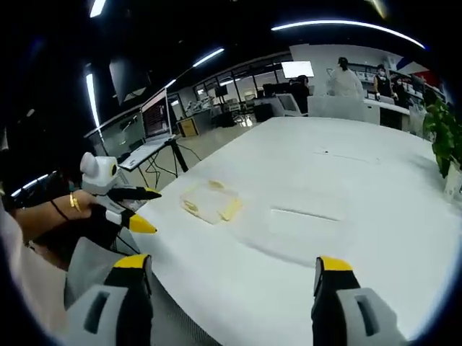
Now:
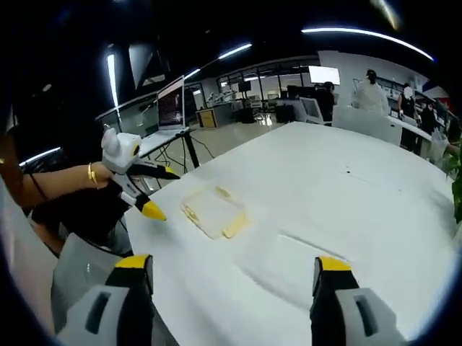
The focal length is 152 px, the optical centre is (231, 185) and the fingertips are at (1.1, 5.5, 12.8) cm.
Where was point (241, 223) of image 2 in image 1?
[236, 207]
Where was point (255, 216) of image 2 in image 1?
[248, 199]
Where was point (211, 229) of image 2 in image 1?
[210, 216]
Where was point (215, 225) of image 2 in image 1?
[213, 213]
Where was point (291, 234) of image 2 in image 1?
[283, 207]
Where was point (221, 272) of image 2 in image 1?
[226, 250]
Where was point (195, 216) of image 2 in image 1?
[195, 208]
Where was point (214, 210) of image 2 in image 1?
[211, 201]
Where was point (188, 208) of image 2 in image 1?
[187, 202]
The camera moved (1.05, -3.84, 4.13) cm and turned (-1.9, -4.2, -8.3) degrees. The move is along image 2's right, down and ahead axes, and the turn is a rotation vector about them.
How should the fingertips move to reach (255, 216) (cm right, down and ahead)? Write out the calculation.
Match in image 1: (248, 199)
Lens distortion: small
Corrected for the turn = (248, 199) rotated by (1.9, 4.2, 8.3) degrees = (257, 197)
Shift in y = 197 - 216 = -19 px
Pixels from centre = 197 - 185 = 12 px
Depth = (focal length * move down - pixels from centre * move ahead) / shift = (152 * (-3.84) - 12 * 4.13) / (-19) = (-583.68 - 49.56) / (-19) = -633.24 / (-19) = 33.3 cm
Right of the camera: about 5.4 cm
Down from the camera: about 7.1 cm
From the fingertips = (right, down, depth) - fingertips = (5.4, 7.1, 33.3) - (1.1, 5.5, 12.8) = (4.3, 1.6, 20.5) cm
Would closing now pinch that exact spot? no
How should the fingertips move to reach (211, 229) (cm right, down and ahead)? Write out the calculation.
Match in image 1: (210, 216)
Lens distortion: small
Corrected for the turn = (210, 216) rotated by (1.9, 4.2, 8.3) degrees = (217, 208)
Shift in y = 208 - 229 = -21 px
Pixels from centre = 208 - 185 = 23 px
Depth = (focal length * move down - pixels from centre * move ahead) / shift = (152 * (-3.84) - 23 * 4.13) / (-21) = (-583.68 - 94.99) / (-21) = -678.67 / (-21) = 32.3 cm
Right of the camera: about -4.4 cm
Down from the camera: about 9.8 cm
From the fingertips = (right, down, depth) - fingertips = (-4.4, 9.8, 32.3) - (1.1, 5.5, 12.8) = (-5.5, 4.3, 19.5) cm
Would closing now pinch that exact spot? no
